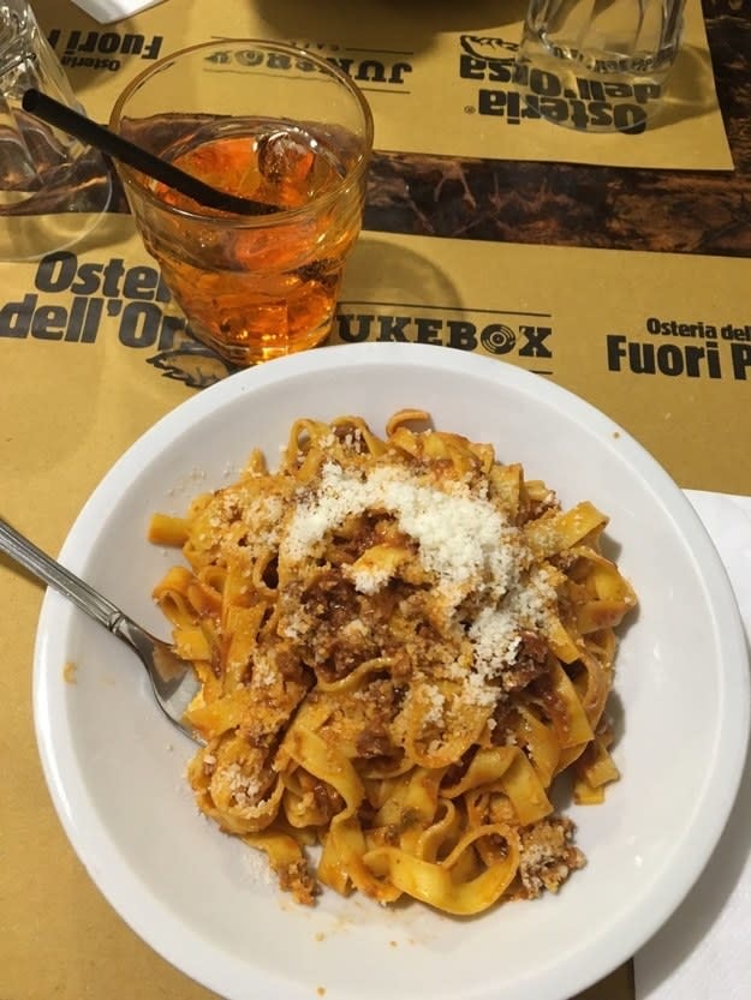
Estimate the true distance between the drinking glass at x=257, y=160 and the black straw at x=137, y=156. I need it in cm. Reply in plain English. Roughly 6.6 centimetres in a straight line.
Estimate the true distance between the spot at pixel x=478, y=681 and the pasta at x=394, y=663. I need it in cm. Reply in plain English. Roughly 2.6 centimetres in a straight line.
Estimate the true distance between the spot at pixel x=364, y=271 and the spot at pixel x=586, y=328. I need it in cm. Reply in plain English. Roughly 8.6 centimetres in a straight line.
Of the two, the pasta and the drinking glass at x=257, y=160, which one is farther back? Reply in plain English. The drinking glass is the farther one.
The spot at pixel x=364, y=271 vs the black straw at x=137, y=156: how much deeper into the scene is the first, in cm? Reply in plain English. That's about 9.4 centimetres.
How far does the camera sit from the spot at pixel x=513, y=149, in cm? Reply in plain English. Around 55.7 centimetres.
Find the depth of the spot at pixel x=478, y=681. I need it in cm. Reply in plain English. About 37.4 centimetres from the camera.
